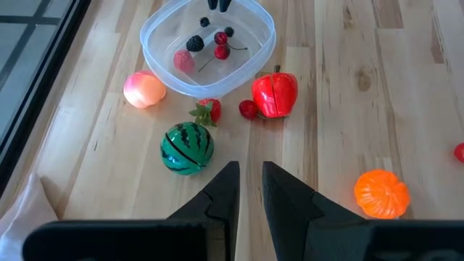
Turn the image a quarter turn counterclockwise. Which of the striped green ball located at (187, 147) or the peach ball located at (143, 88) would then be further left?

the peach ball

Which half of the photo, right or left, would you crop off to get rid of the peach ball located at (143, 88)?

left

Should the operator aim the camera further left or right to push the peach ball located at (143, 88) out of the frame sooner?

right

